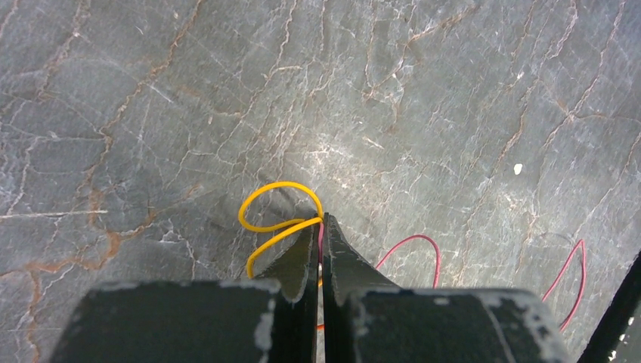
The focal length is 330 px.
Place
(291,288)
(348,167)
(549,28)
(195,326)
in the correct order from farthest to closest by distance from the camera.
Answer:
1. (549,28)
2. (348,167)
3. (291,288)
4. (195,326)

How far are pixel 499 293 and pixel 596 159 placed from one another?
25.9cm

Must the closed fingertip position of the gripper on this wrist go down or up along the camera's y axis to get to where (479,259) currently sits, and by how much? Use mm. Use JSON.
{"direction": "down", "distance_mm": 27}

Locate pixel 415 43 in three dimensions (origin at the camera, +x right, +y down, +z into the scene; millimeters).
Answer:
(45, -70, 164)

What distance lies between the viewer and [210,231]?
5.38 inches

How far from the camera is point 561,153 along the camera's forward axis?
21.2 cm

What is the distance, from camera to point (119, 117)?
0.121 meters

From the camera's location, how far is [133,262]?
0.127 meters

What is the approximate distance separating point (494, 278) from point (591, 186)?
0.103 m

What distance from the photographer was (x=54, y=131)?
0.114m

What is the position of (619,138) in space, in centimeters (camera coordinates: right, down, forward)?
(21.2, -3.1, 23.3)

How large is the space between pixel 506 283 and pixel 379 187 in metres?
0.114

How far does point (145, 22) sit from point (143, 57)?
0.013 m

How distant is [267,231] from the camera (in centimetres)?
14.5

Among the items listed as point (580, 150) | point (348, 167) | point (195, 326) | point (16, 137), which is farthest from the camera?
point (580, 150)

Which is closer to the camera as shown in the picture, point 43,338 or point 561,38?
point 43,338

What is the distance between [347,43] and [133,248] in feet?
0.416

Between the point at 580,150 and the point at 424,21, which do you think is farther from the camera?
the point at 580,150

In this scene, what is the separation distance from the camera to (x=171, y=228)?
13.1cm

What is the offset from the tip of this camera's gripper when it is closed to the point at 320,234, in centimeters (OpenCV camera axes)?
(0.0, 0.0, -2.7)

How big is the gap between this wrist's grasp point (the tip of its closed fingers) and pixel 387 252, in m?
0.044

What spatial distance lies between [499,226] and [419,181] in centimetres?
6.7

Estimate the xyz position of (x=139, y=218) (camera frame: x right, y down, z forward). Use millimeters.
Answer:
(-73, 15, 127)

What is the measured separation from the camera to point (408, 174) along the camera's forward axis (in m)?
0.170

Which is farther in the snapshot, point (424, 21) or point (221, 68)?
point (424, 21)

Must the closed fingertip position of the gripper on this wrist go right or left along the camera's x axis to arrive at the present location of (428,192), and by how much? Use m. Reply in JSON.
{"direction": "right", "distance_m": 0.058}

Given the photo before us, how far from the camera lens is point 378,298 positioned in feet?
0.107
